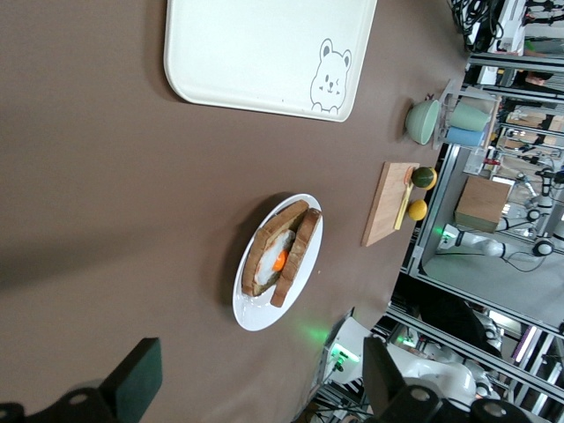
how much further does the gripper need to advance to be level with the plate seen at (265, 312)
The forward distance from the fingertips along the gripper's axis to the plate seen at (265, 312) is 378 millimeters.
